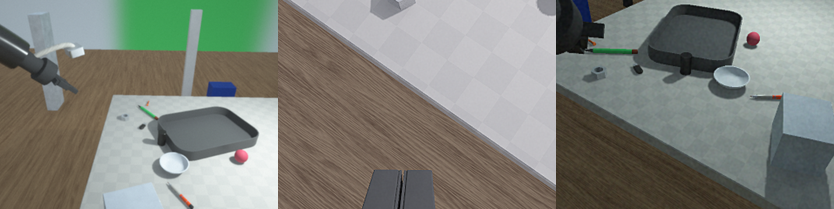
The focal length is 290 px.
### what depth is pixel (526, 109) at
a: 30.1cm b: 83.9cm c: 50.3cm
a: 30.1cm

### Measure the straight-line distance from pixel (508, 160) to pixel (350, 143).
a: 28.1cm b: 6.1cm c: 60.0cm d: 13.1cm
c: 60.0cm

### Tell me which of pixel (314, 50) and pixel (473, 194) is more distant from the lens.
a: pixel (473, 194) b: pixel (314, 50)
b: pixel (314, 50)

### Pixel (526, 109) from pixel (473, 194), distance?
a: 37.2cm b: 81.3cm
b: 81.3cm

